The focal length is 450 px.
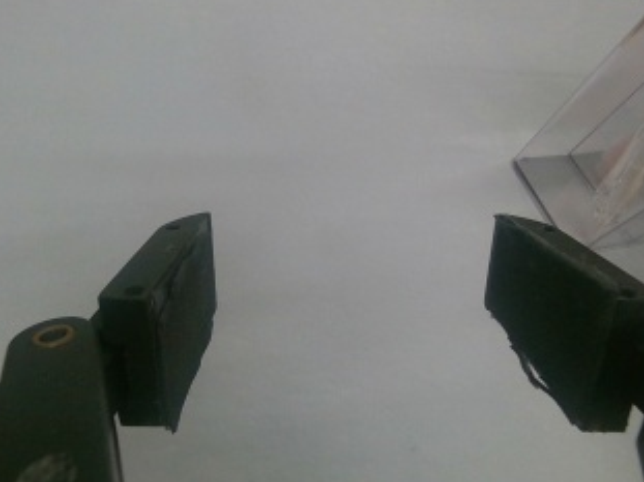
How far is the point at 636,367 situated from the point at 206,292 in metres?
0.077

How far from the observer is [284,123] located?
0.685ft

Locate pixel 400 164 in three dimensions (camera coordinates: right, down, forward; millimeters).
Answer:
(37, -36, 215)

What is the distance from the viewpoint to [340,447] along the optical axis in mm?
138

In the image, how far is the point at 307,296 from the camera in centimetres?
16.3

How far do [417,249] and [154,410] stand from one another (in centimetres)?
14.0

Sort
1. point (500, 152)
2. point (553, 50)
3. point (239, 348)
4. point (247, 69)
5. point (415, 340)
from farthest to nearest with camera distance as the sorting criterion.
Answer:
1. point (553, 50)
2. point (500, 152)
3. point (247, 69)
4. point (415, 340)
5. point (239, 348)

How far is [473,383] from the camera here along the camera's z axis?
163 millimetres

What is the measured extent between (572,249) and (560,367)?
2.2 centimetres

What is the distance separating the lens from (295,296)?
0.162 m

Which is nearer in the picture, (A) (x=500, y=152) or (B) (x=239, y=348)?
(B) (x=239, y=348)

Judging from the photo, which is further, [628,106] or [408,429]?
[628,106]

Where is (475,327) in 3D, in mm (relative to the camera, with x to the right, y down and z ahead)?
(59, 34, 177)

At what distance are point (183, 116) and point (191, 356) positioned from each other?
13.9cm

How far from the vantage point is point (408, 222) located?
19.7 centimetres

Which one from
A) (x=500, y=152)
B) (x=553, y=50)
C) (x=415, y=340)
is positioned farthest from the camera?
(x=553, y=50)

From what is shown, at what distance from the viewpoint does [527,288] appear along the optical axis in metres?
0.092

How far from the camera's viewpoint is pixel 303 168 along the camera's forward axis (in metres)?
0.196

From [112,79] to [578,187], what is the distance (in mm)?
234

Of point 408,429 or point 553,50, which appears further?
point 553,50

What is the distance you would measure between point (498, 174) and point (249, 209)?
132 mm

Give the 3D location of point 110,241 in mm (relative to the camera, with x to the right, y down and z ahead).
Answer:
(-73, 0, 153)

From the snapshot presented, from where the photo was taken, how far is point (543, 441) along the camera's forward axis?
15.9cm
